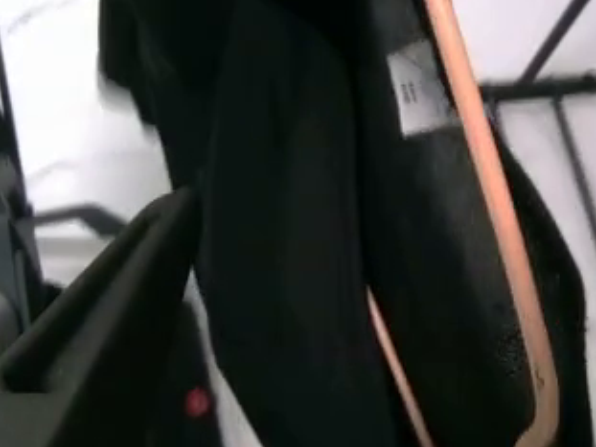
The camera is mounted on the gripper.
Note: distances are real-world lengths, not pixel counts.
Q: dist the spot at (593,81) to the spot at (537,43)?
A: 0.15 metres
Q: What's the camera's distance to the spot at (8,302)?
A: Roughly 0.40 metres from the viewpoint.
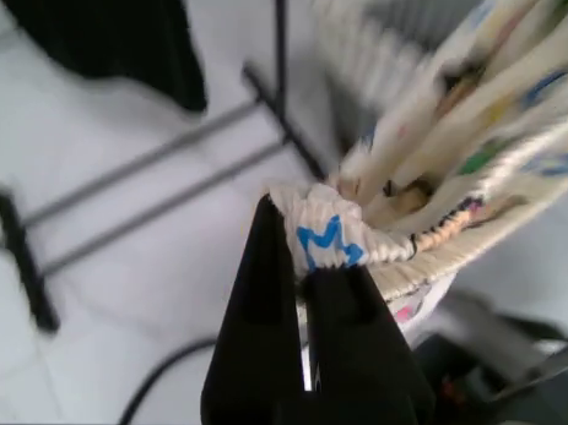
Q: dist the spot at (471,334) to the spot at (427,328)?
A: 0.07 metres
Q: What's the camera's distance to the spot at (309,137)?
A: Roughly 1.04 metres from the viewpoint.
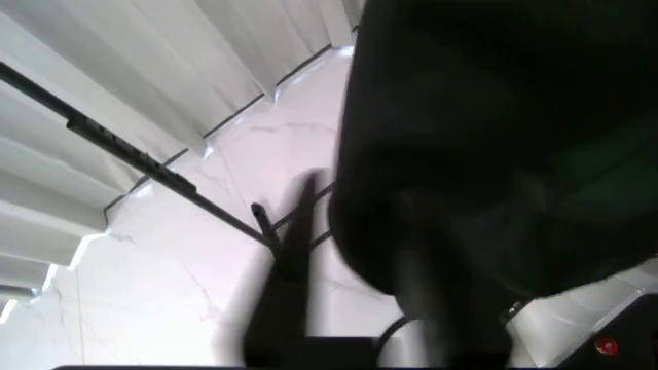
Q: dist the spot at (179,255) to the spot at (339,56)?
A: 1.06 metres
Q: What's the camera's distance to the spot at (166,38)?
A: Roughly 1.18 metres from the viewpoint.
